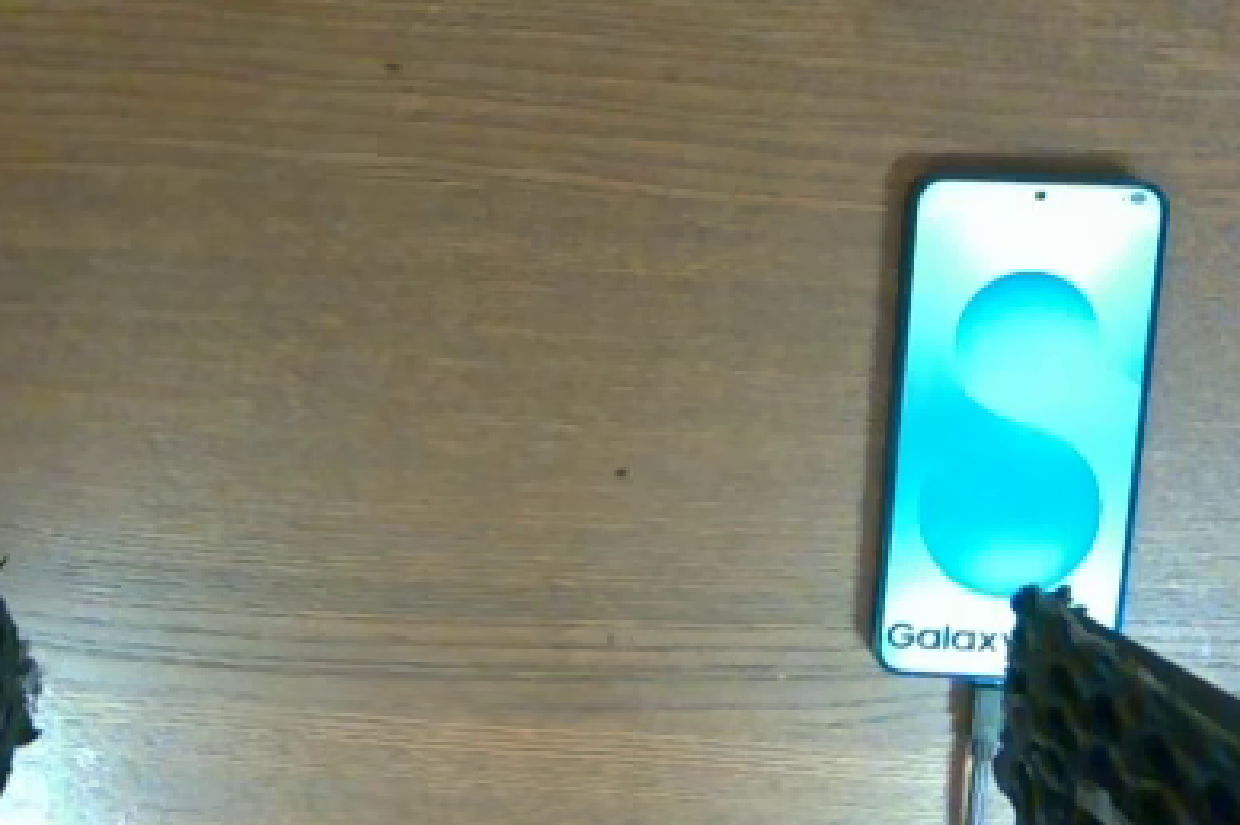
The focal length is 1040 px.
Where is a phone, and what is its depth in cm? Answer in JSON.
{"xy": [1030, 276], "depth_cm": 31.4}
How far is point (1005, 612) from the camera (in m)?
0.327
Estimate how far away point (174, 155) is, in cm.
32.6
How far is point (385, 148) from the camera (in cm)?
32.4
